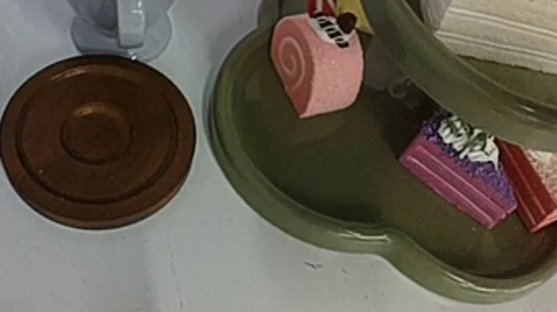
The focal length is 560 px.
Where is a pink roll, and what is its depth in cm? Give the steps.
Location: (316, 58)
Opposite edges: (317, 17), (317, 114)
Size in pixels = 114 − 17 = 97 px
Physical size ≈ 5.6 cm
Distance = focal length × physical size / size in pixels = 560 × 5.6 / 97 = 32.3 cm
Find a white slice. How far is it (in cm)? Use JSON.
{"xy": [488, 5], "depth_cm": 18.1}
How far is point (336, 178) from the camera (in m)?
0.305
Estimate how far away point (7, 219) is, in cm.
27.4
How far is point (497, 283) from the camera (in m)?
0.265
